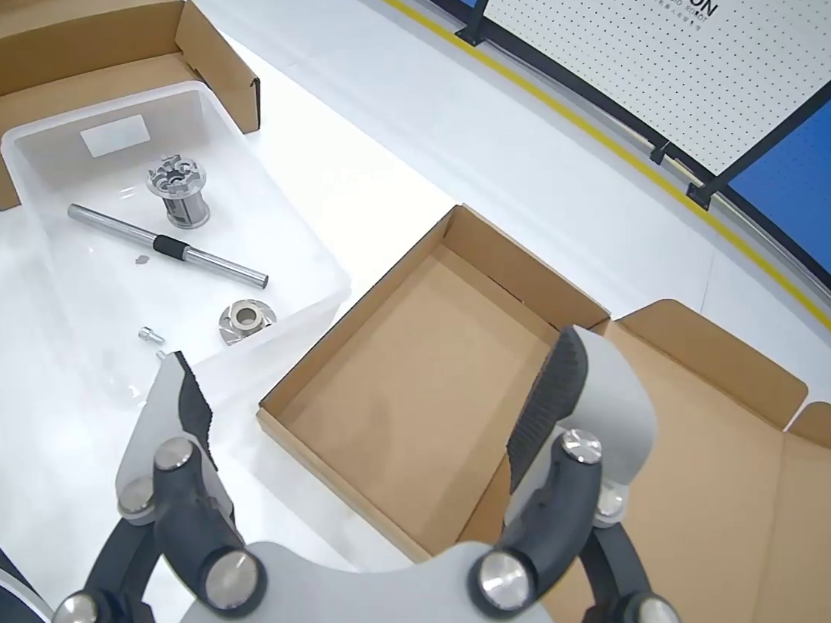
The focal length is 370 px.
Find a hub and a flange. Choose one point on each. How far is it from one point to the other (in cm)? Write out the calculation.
Hub: pixel (181, 193), depth: about 35.9 cm
Flange: pixel (245, 317), depth: about 35.0 cm
Offset across the image: about 14.2 cm
Depth offset = 35.9 - 35.0 = 0.9 cm
Distance = sqrt(offset across the image^2 + depth offset^2) = sqrt(14.2^2 + 0.9^2) = 14.2 cm
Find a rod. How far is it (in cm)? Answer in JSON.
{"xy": [165, 245], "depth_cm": 36.5}
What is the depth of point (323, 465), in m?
0.26
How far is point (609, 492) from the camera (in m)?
0.08
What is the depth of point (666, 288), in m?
1.23
